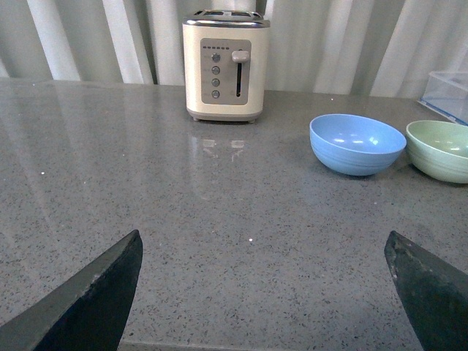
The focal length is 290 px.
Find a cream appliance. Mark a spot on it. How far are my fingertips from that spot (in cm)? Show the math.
Where the fingertips would meet: pixel (259, 241), depth ≈ 10.2 cm
Cream appliance: pixel (224, 42), depth ≈ 48.1 cm
Forward = object depth - fingertip depth = 48.1 - 10.2 = 37.9 cm
Right of the fingertips ≈ -2.4 cm
Down from the fingertips ≈ -24.9 cm
Total distance = √(forward² + right² + down²) = √(37.9² + (-2.4)² + (-24.9)²) = 45.4 cm
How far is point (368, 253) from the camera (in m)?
0.299
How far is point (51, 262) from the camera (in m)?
0.274
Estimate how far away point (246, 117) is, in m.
0.558
